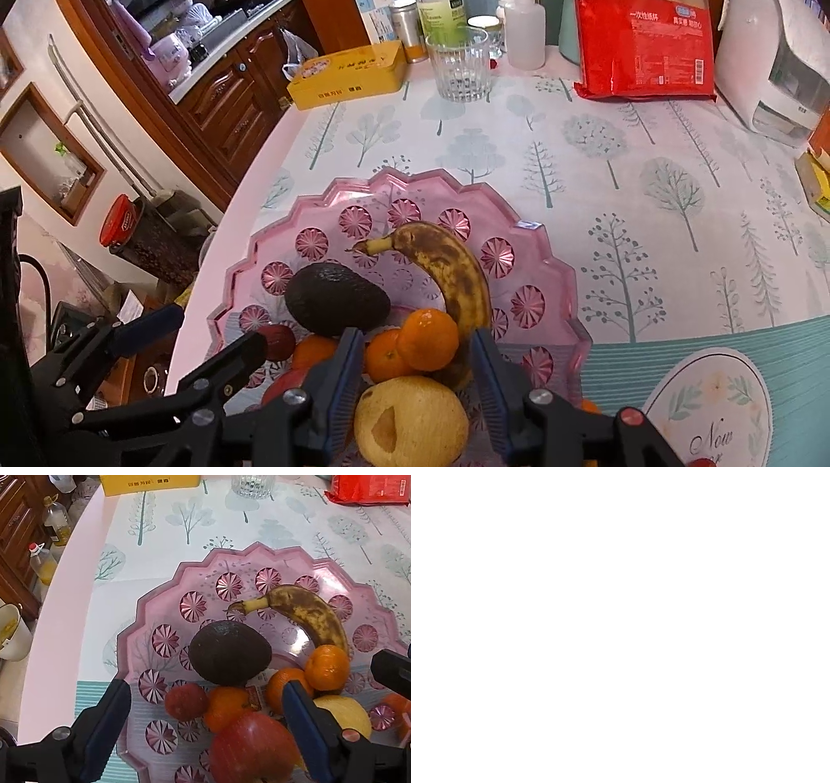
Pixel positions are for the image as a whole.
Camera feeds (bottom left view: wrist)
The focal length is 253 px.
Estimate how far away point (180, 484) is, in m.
0.412
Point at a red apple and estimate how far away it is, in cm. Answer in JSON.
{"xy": [252, 753], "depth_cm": 14.4}
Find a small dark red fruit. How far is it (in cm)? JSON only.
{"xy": [187, 702], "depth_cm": 18.4}
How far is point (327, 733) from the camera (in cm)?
7.4
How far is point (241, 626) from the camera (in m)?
0.214
